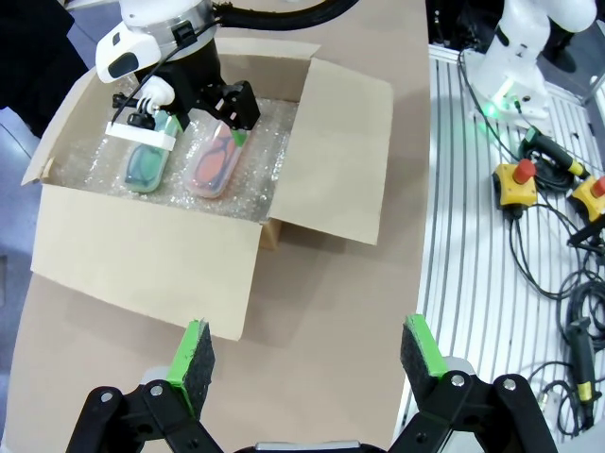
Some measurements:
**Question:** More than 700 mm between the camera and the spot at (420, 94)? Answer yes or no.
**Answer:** No.

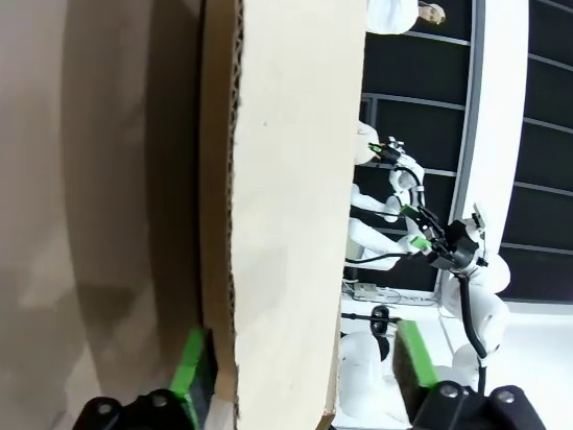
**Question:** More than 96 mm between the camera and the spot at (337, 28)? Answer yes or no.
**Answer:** Yes.

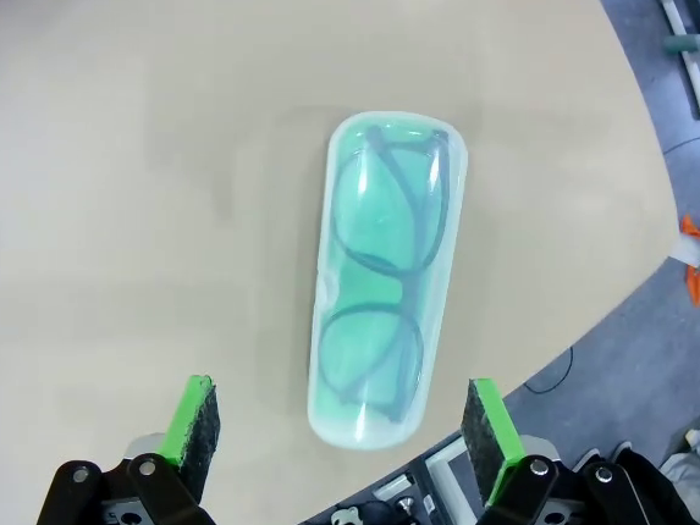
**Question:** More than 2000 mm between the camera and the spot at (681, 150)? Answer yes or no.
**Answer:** No.

